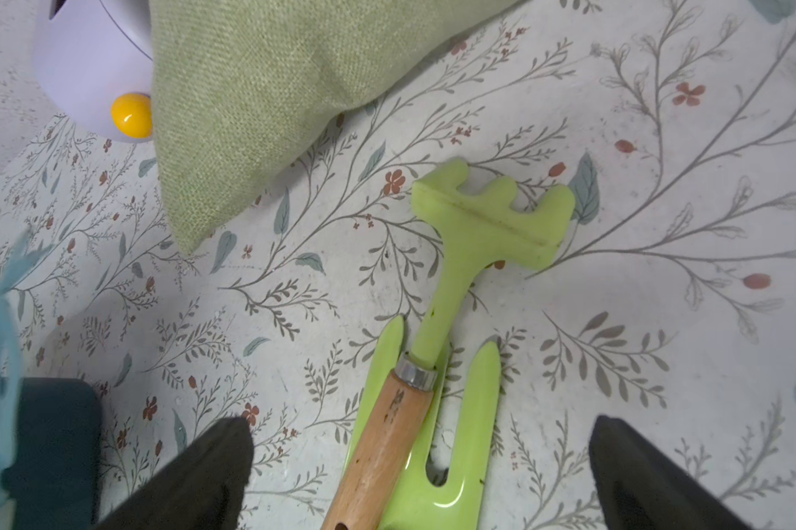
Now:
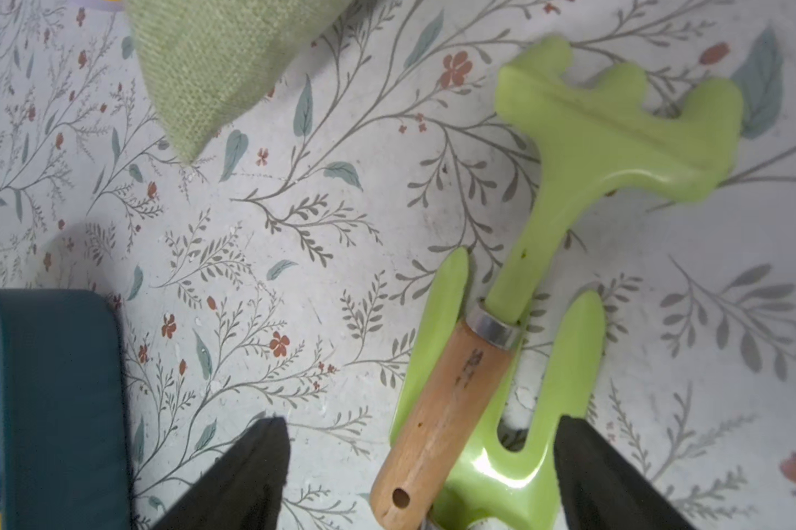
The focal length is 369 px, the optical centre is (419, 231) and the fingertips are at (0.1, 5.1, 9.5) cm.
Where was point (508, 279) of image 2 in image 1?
[424, 333]
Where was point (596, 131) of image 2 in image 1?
[474, 223]
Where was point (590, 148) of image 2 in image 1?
[471, 235]
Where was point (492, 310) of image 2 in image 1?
[413, 358]
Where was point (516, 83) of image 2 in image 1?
[423, 193]
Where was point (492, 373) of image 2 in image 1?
[413, 410]
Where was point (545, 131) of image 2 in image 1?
[443, 225]
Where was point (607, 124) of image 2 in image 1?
[480, 219]
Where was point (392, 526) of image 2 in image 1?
out of view
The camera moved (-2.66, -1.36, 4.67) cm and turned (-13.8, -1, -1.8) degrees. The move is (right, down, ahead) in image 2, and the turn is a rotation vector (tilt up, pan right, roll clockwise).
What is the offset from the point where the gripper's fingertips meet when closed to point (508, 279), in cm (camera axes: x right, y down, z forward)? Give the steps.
Match in image 1: (424, 333)
Lens distortion: small
Without the rotation = (424, 333) rotated by (13.8, 1, 1.8) degrees = (428, 242)
Disparity in x = 428 − 508 = -80 px
Pixels from centre = 428 − 419 = 9 px
Depth = (focal length × move right − pixels from centre × move ahead) / disparity = (369 × (-2.66) − 9 × 4.67) / (-80) = (-981.54 − 42.03) / (-80) = -1023.57 / (-80) = 12.8 cm
Right of the camera = (x − centre x) × depth / focal length = (508 − 419) × 12.8 / 369 = 3.1 cm
Down from the camera = (y − centre y) × depth / focal length = (279 − 231) × 12.8 / 369 = 1.7 cm
From the fingertips = (right, down, depth) − fingertips = (3.1, 1.7, 12.8) − (0.1, 5.1, 9.5) = (3.0, -3.4, 3.3) cm
Would the fingertips close on that exact spot? no
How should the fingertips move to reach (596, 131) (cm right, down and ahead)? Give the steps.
Match in image 1: (474, 223)
Lens distortion: small
Without the rotation = (474, 223) rotated by (13.8, 1, 1.8) degrees = (484, 134)
Disparity in x = 484 − 596 = -112 px
Pixels from centre = 484 − 419 = 65 px
Depth = (focal length × move right − pixels from centre × move ahead) / disparity = (369 × (-2.66) − 65 × 4.67) / (-112) = (-981.54 − 303.55) / (-112) = -1285.09 / (-112) = 11.5 cm
Right of the camera ≈ 5.5 cm
Down from the camera ≈ -2.9 cm
From the fingertips = (right, down, depth) − fingertips = (5.5, -2.9, 11.5) − (0.1, 5.1, 9.5) = (5.4, -8.0, 2.0) cm
Would the fingertips close on that exact spot? no
